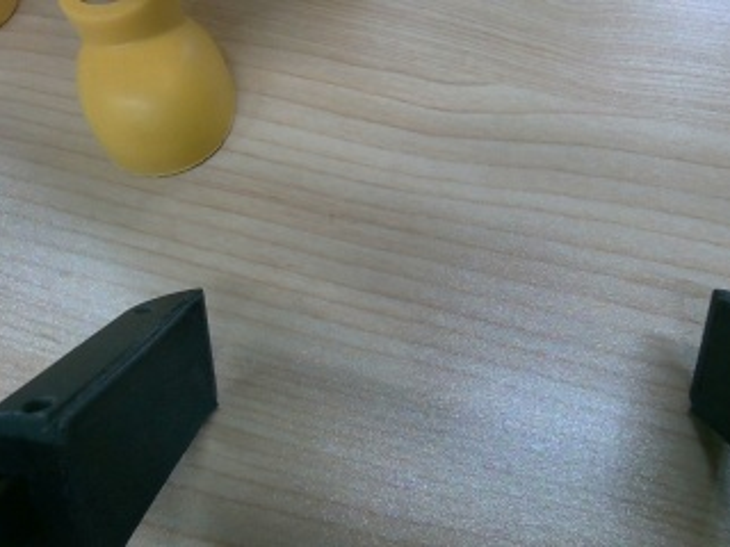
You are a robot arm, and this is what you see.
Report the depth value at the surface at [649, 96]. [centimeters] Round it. 13 cm
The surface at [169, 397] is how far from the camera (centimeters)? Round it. 7 cm
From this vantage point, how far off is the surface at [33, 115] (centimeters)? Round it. 14 cm
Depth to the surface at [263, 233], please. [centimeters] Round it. 12 cm
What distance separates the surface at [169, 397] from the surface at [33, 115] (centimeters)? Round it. 11 cm
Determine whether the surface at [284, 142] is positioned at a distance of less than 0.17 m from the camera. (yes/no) yes
